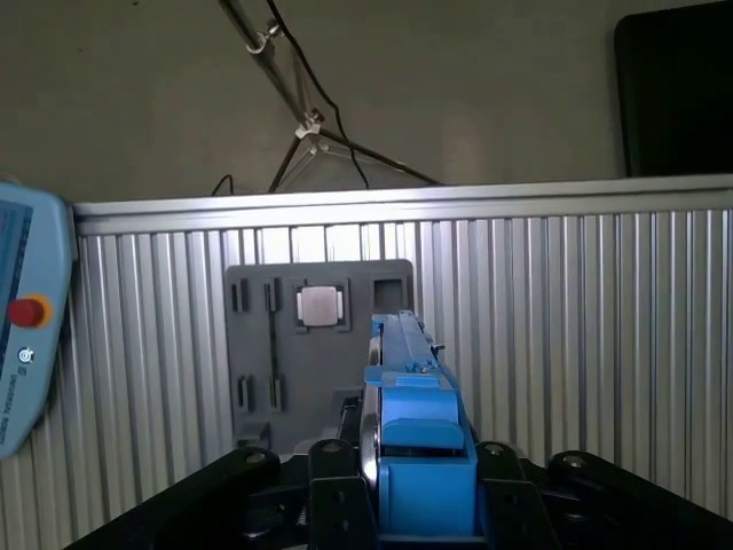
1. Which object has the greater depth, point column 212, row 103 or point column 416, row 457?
Of point column 212, row 103 and point column 416, row 457, the one sitting further away is point column 212, row 103.
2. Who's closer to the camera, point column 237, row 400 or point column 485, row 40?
Of point column 237, row 400 and point column 485, row 40, the shallower in depth is point column 237, row 400.
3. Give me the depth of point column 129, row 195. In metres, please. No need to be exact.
The distance from the camera to point column 129, row 195 is 1.3m.
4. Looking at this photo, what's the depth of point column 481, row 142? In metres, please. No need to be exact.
Point column 481, row 142 has a depth from the camera of 1.3m.
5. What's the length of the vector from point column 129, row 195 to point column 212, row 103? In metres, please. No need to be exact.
The 3D distance between point column 129, row 195 and point column 212, row 103 comes to 0.4m.
